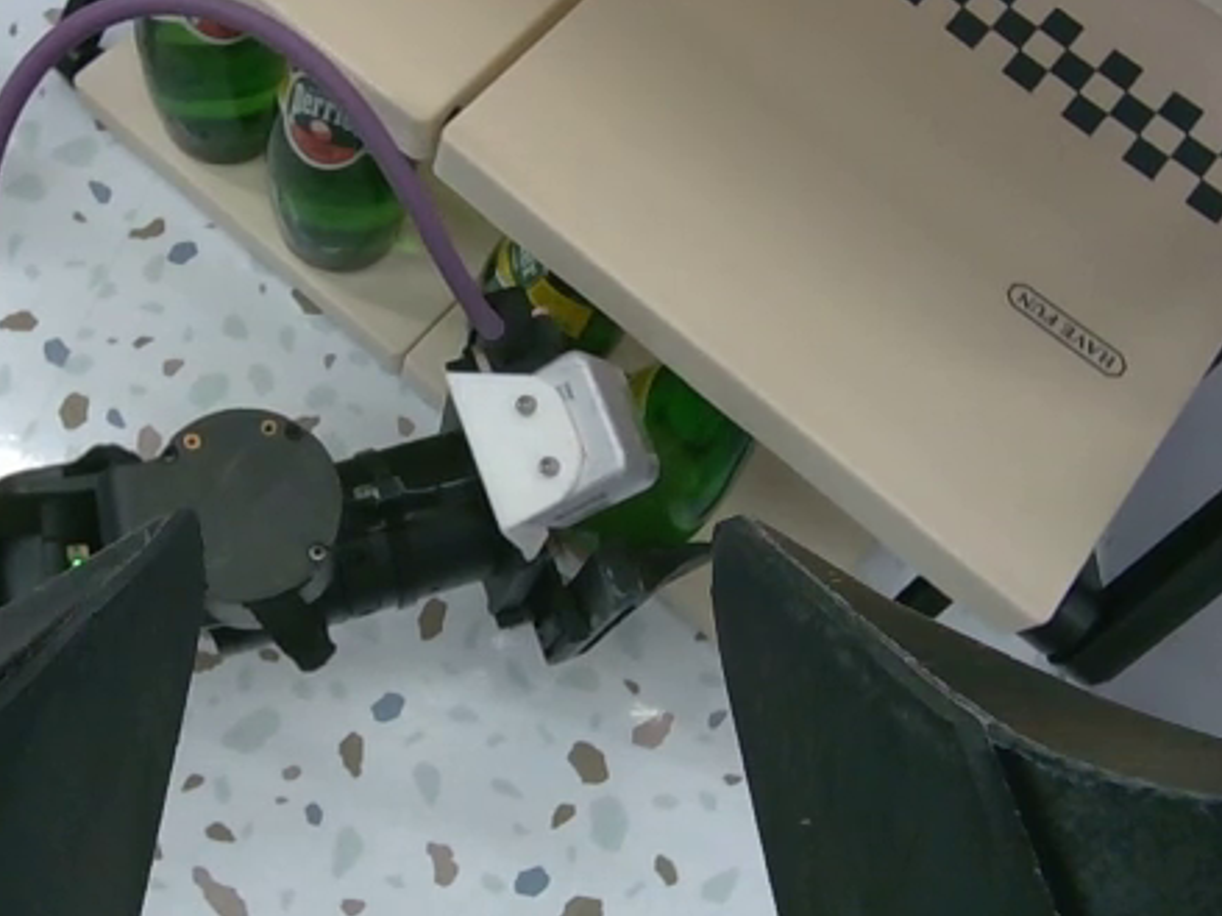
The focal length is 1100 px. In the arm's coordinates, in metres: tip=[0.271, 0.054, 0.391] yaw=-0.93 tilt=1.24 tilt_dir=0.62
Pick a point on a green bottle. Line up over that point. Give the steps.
Green bottle: at (340, 218)
Going straight down, the gripper lands at: (399, 737)
Error right in the picture ≈ -0.034 m
Error up in the picture ≈ 0.216 m
Picture right, in the arm's axes = (cos(yaw), sin(yaw)) = (cos(-0.93), sin(-0.93)) = (0.598, -0.802)
Picture up, in the arm's axes = (-sin(yaw), cos(yaw)) = (0.802, 0.598)
Move = error right * picture right + error up * picture up = -0.034 * (0.598, -0.802) + 0.216 * (0.802, 0.598) = (0.153, 0.156) m
New position = tip + move = (0.271, 0.054) + (0.153, 0.156) = (0.424, 0.210) m
Distance to move = sqrt(0.153^2 + 0.156^2) = 0.219 m
Lined up already (within 0.02 m)? 0.219 >= 0.02, so no
